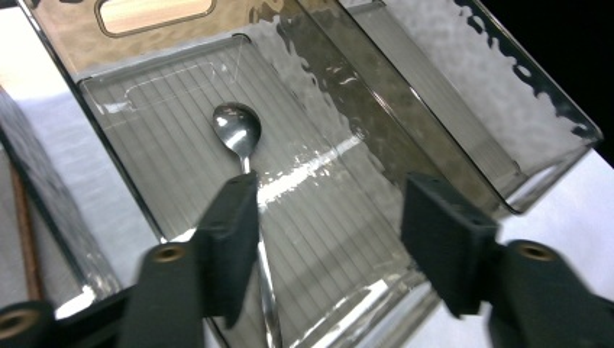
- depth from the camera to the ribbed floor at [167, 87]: 25.1 cm
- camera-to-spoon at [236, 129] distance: 24.8 cm
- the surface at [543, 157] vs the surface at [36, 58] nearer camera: the surface at [36, 58]
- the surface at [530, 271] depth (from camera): 6.0 cm
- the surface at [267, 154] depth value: 25.1 cm
